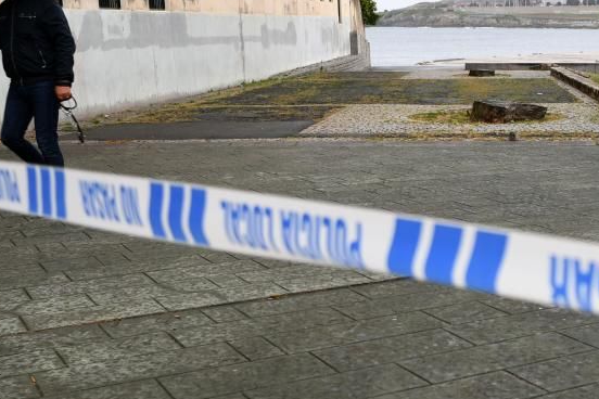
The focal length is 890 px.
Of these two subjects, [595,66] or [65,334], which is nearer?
[65,334]

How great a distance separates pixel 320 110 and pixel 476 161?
6.57 meters

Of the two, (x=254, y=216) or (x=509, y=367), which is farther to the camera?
(x=509, y=367)

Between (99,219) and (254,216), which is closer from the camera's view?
(254,216)

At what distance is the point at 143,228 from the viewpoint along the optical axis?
3097mm

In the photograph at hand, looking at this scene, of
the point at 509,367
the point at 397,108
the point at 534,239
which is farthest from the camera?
the point at 397,108

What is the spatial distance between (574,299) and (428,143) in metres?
9.15

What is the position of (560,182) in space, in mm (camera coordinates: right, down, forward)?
(2469, -162, 8216)

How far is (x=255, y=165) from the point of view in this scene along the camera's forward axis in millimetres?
9605

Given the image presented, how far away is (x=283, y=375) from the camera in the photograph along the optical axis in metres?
3.94

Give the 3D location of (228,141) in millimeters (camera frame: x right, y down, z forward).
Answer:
(-902, -743, 11567)

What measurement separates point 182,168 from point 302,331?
17.1 ft

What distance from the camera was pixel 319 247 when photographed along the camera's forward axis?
2533mm

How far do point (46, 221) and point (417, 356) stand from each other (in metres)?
3.92

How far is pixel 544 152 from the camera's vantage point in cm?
1010

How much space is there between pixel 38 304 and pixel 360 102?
1275 cm

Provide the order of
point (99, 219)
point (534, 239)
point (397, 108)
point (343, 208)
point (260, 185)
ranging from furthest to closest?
point (397, 108), point (260, 185), point (99, 219), point (343, 208), point (534, 239)

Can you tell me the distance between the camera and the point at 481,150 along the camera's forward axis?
410 inches

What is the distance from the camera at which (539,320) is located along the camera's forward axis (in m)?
4.49

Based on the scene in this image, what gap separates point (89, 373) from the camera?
4.06 meters

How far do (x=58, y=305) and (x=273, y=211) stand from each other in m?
2.77

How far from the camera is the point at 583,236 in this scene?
618 centimetres

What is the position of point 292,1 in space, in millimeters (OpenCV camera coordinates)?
(-210, -6633, 30079)
